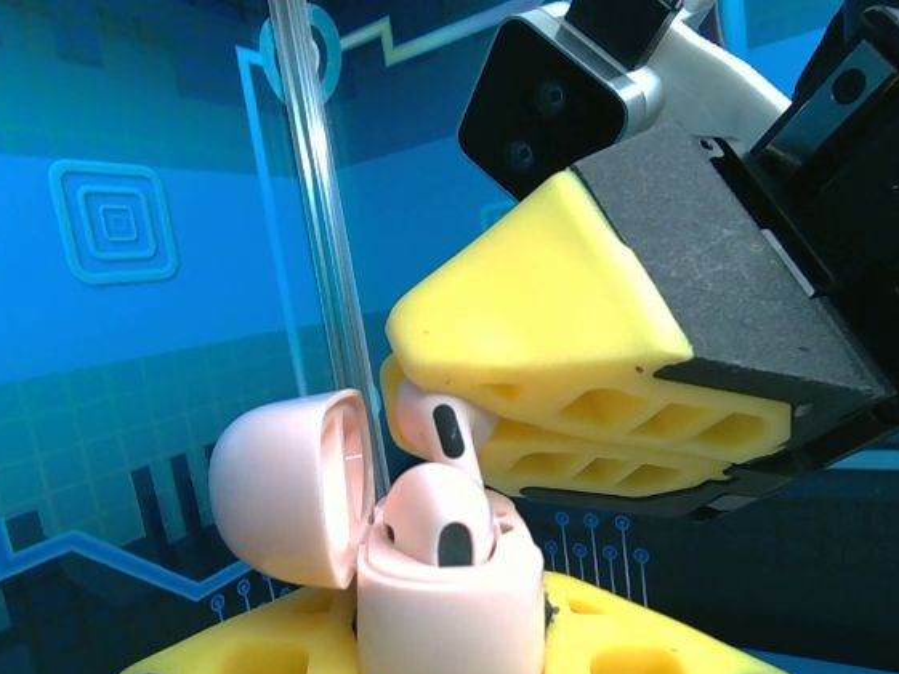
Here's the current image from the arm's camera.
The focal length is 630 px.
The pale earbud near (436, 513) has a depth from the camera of 66 millimeters.
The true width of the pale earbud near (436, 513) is 12 millimeters.
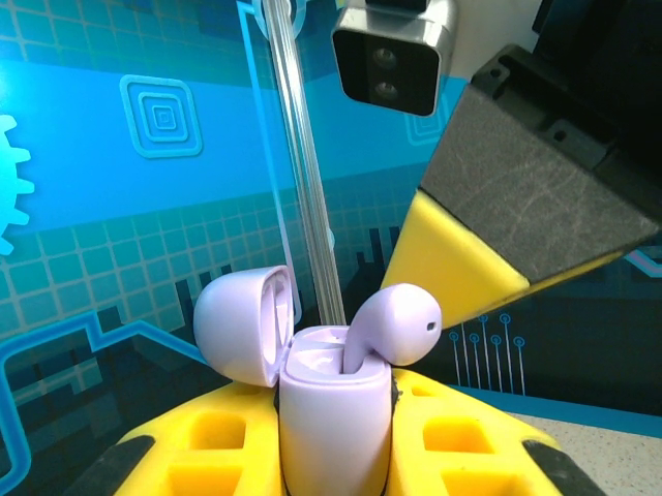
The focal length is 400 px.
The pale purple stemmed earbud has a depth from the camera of 72 millimeters.
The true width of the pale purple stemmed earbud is 19 millimeters.
